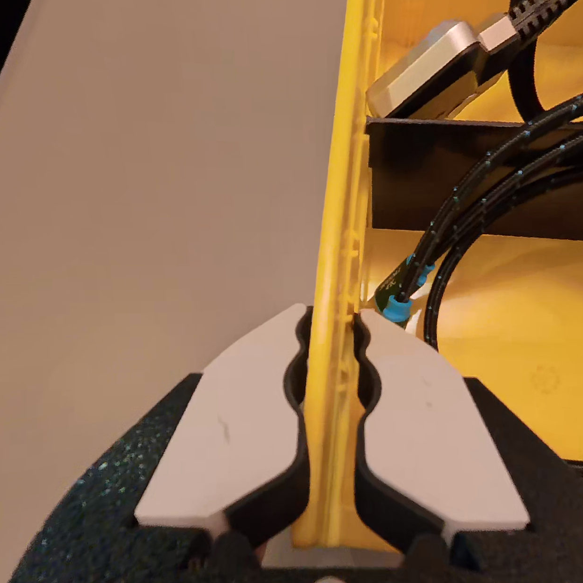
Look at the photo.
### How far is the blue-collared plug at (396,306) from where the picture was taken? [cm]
approximately 16.4 cm

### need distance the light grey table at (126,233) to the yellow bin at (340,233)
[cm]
approximately 15.9 cm

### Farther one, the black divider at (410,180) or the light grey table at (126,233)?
the light grey table

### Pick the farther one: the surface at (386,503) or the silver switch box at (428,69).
the silver switch box at (428,69)

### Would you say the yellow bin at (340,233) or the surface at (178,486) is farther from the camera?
the yellow bin at (340,233)

